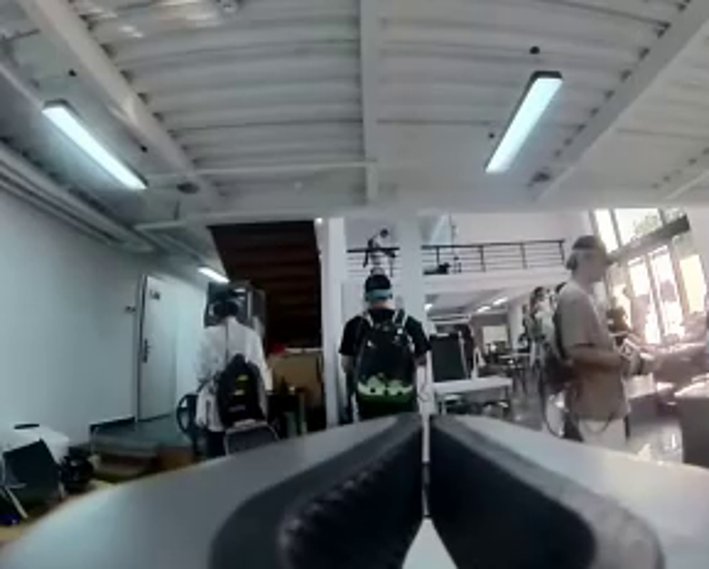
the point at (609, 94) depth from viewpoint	2.06 meters
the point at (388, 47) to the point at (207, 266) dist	4.08 meters
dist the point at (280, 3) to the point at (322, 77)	0.59 meters
